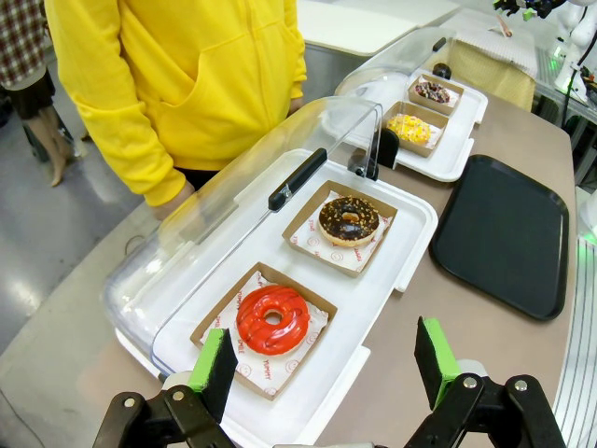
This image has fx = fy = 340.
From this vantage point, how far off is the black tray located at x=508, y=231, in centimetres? about 54 centimetres
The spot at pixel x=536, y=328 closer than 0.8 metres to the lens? yep
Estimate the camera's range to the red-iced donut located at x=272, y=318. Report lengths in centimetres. about 41 centimetres
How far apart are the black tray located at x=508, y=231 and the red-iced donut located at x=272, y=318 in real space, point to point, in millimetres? about 448 millimetres
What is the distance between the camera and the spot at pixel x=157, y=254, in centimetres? about 44 centimetres
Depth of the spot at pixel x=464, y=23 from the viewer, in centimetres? about 121 centimetres
